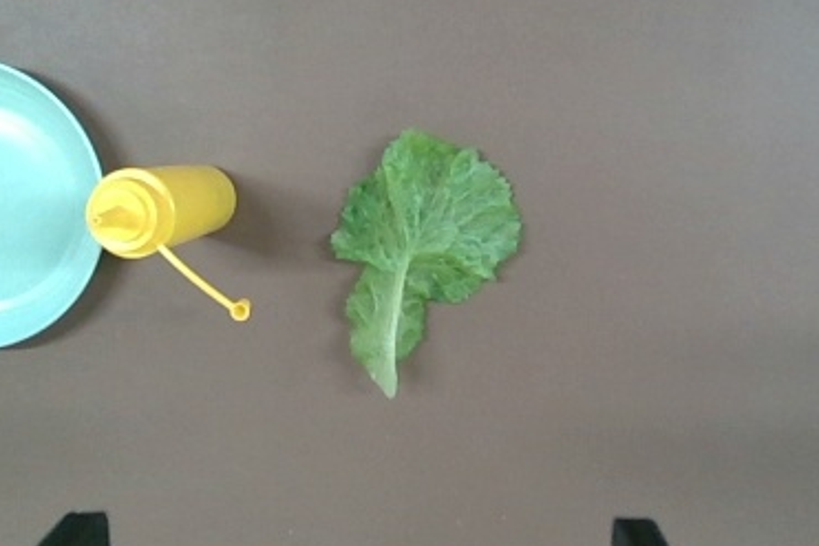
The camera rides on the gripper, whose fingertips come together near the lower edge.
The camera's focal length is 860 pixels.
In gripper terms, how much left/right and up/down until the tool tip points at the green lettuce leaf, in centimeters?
1.9 cm to the right and 1.4 cm up.
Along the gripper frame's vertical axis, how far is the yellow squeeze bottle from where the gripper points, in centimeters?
3.6 cm up.
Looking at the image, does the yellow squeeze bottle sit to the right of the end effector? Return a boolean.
False
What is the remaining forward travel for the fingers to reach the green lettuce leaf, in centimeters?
About 41.2 cm.
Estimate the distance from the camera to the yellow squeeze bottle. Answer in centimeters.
About 43.8 cm.
